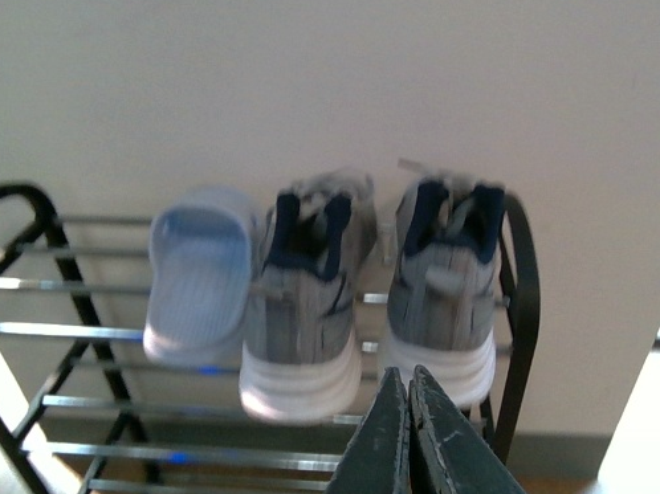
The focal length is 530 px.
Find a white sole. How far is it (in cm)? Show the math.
Pixel: (286, 394)
Opposite edges: (239, 388), (360, 374)
Span in the image = sqrt((360 - 239)**2 + (388 - 374)**2) = 122 px
Actual span ~ 7.7 cm
Depth = focal length * actual span / span in the image = 530 * 7.7 / 122 = 33.5 cm
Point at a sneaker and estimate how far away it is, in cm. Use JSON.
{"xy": [301, 364], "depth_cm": 30.7}
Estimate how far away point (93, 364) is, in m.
0.615
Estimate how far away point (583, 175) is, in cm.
51.4
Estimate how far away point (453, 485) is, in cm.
6.8
